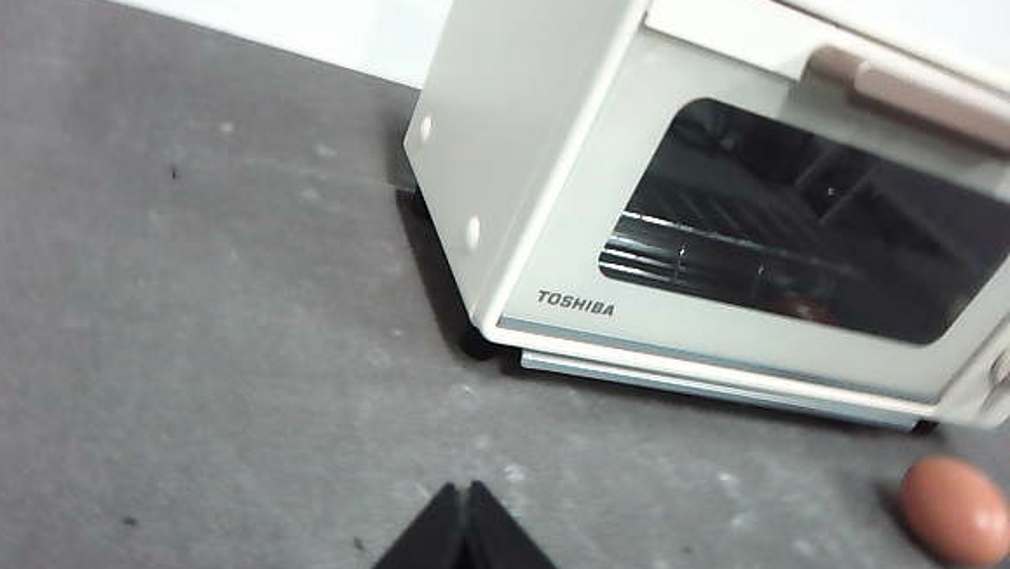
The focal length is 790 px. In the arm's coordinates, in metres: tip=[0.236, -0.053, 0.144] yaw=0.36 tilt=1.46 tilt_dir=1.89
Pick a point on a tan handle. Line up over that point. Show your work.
Tan handle: at (867, 81)
Going straight down, the gripper lands: below the picture
Offset right in the picture: about 0.131 m
Offset up in the picture: about 0.205 m
Picture right, in the arm's axes = (cos(yaw), sin(yaw)) = (cos(0.36), sin(0.36)) = (0.936, 0.352)
Picture up, in the arm's axes = (-sin(yaw), cos(yaw)) = (-0.352, 0.936)
Move = offset right * picture right + offset up * picture up = 0.131 * (0.936, 0.352) + 0.205 * (-0.352, 0.936) = (0.050, 0.238) m
Target = tip + move = (0.236, -0.053) + (0.050, 0.238) = (0.286, 0.185) m
Length of the move = sqrt(0.050^2 + 0.238^2) = 0.243 m
Lined up before moving (within 0.02 m)? 0.243 >= 0.02, so no
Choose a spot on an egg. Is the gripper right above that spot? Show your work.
Egg: at (953, 508)
Going straight down, the gripper lands: below the picture
Offset right in the picture: about 0.296 m
Offset up in the picture: about 0.218 m
Picture right, in the arm's axes = (cos(yaw), sin(yaw)) = (cos(0.36), sin(0.36)) = (0.936, 0.352)
Picture up, in the arm's axes = (-sin(yaw), cos(yaw)) = (-0.352, 0.936)
Move = offset right * picture right + offset up * picture up = 0.296 * (0.936, 0.352) + 0.218 * (-0.352, 0.936) = (0.200, 0.308) m
Target = tip + move = (0.236, -0.053) + (0.200, 0.308) = (0.436, 0.255) m
Length of the move = sqrt(0.200^2 + 0.308^2) = 0.367 m
Lined up (within 0.02 m)? 0.367 >= 0.02, so no
